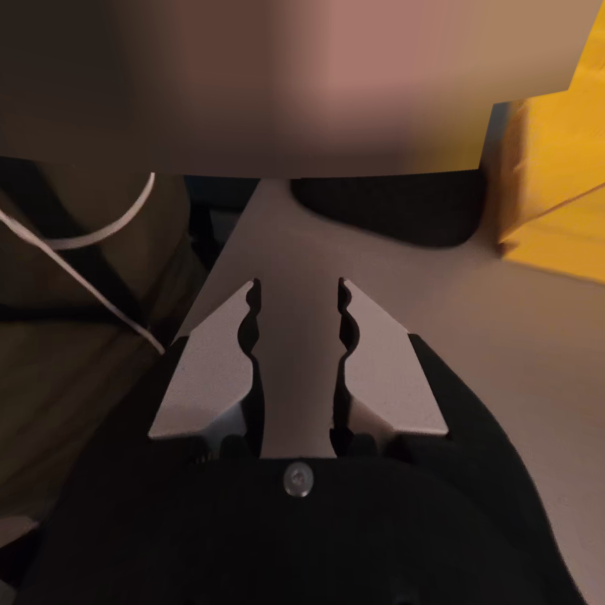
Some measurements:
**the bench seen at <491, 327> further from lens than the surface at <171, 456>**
yes

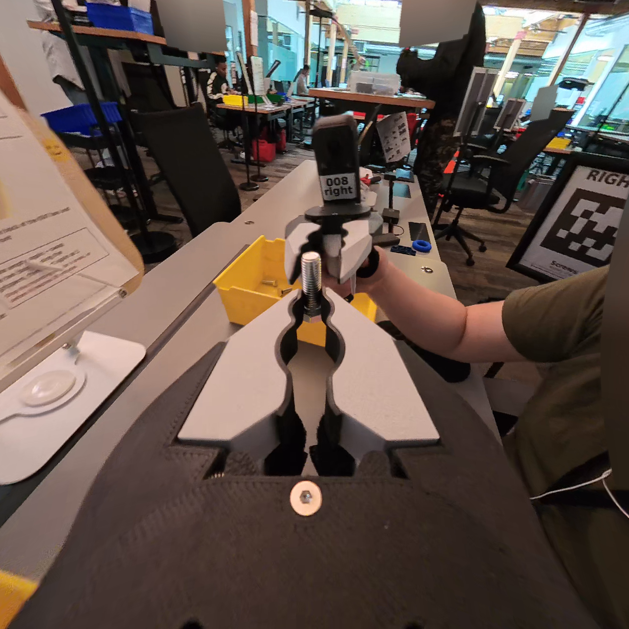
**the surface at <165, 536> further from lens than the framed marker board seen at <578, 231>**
no

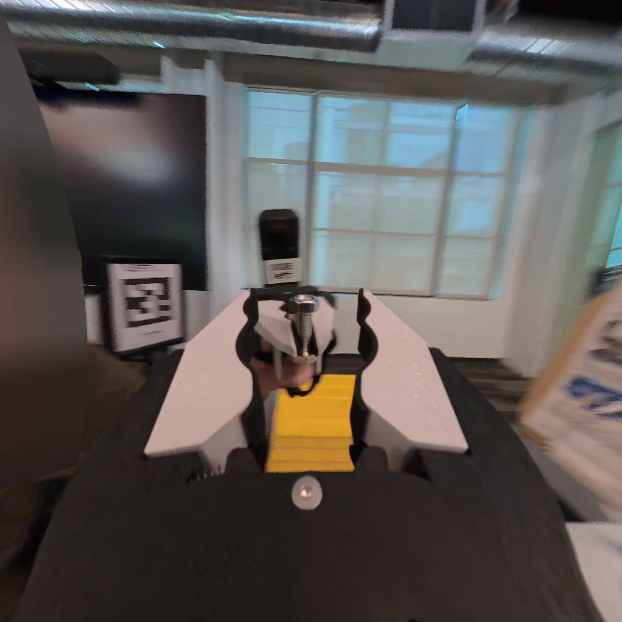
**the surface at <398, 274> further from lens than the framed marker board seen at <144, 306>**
yes

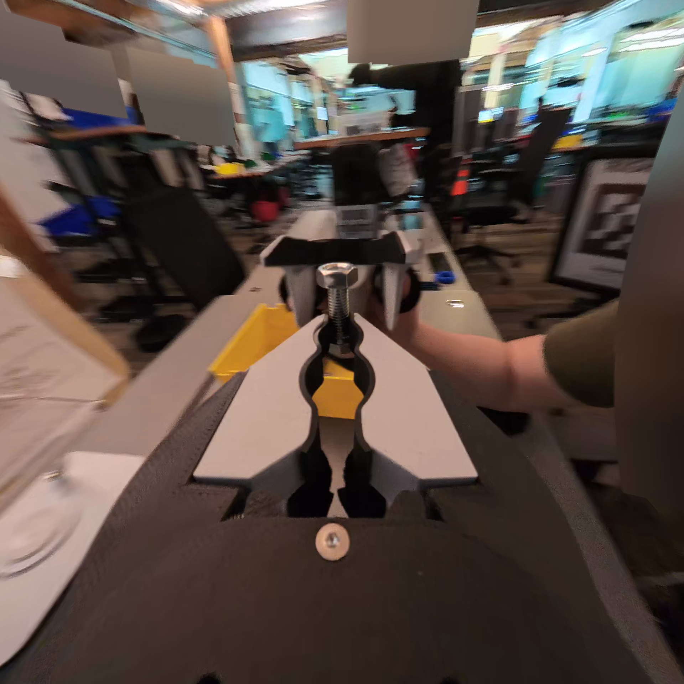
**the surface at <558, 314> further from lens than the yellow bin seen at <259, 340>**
yes

